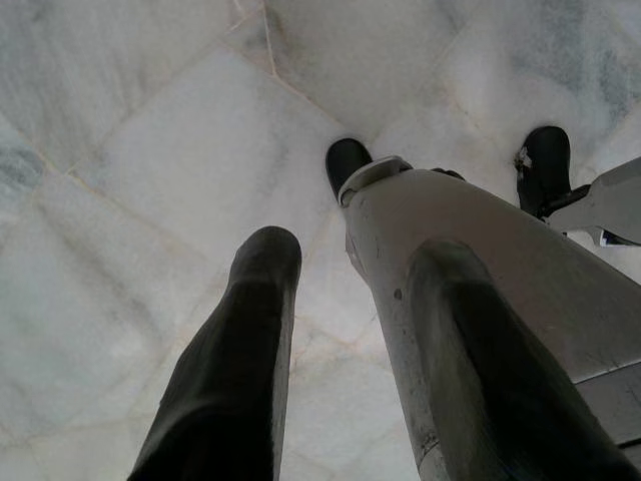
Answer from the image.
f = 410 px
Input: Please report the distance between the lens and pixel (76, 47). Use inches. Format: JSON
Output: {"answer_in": 22.1}
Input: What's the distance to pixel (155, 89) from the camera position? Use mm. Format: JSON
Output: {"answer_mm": 576}
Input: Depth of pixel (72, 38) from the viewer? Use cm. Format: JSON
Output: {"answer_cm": 55.9}
